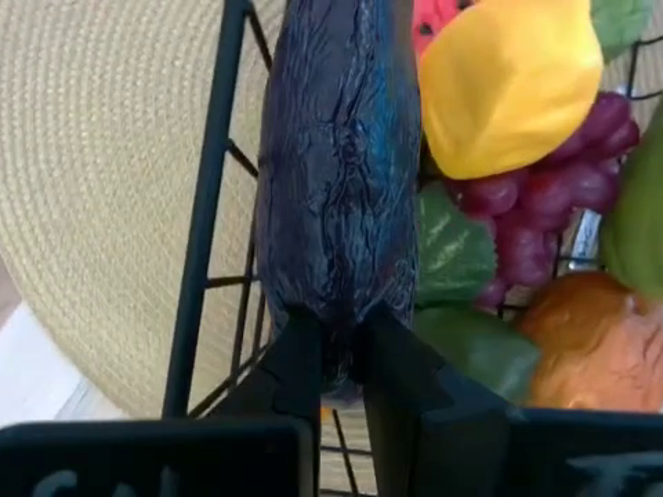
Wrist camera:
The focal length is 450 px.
Question: At which pixel can you see a dark purple eggplant, and how far away, in cm?
Answer: (337, 164), 9.6 cm

Question: Tell me the distance between the round tan mat at (94, 207) and point (363, 239).
Answer: About 15.5 cm.

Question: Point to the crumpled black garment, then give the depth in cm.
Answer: I don't see a crumpled black garment.

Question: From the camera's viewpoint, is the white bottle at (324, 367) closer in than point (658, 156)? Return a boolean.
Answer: No white bottle in view, so I can't say.

